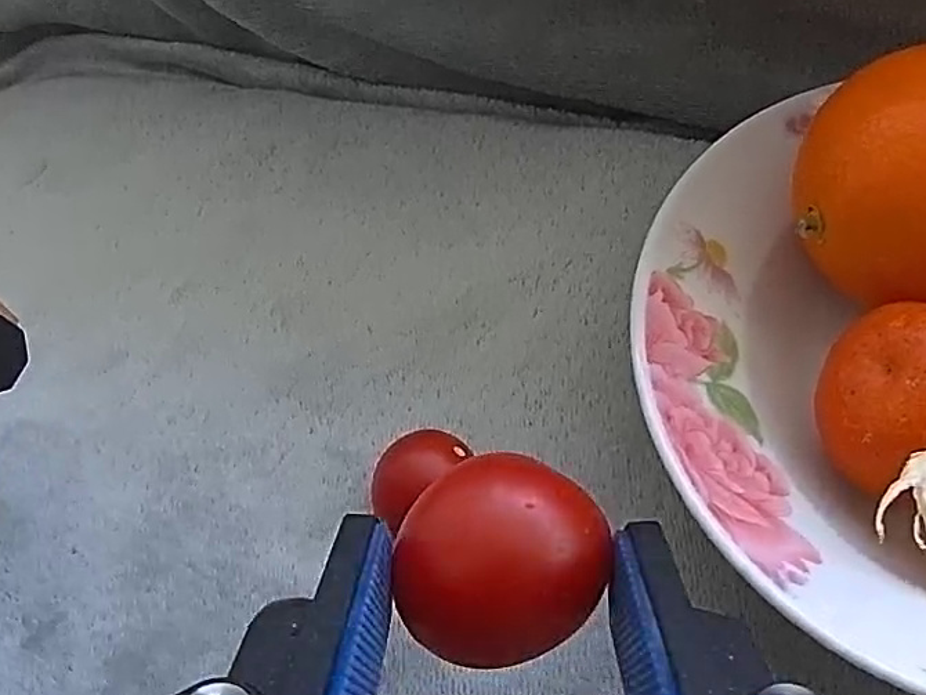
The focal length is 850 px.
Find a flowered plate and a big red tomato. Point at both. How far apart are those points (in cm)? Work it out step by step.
Flowered plate: pixel (763, 535), depth ≈ 14.1 cm
Big red tomato: pixel (503, 563), depth ≈ 11.2 cm
Offset in the image plane ≈ 4.6 cm
Depth offset = 14.1 - 11.2 = 2.9 cm
Total distance = √(offset in the image plane² + depth offset²) = √(4.6² + 2.9²) = 5.4 cm
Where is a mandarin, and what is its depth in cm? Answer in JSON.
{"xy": [911, 397], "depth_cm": 14.5}
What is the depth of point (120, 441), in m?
0.221
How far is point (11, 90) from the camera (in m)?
0.395
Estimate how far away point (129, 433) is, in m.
0.223
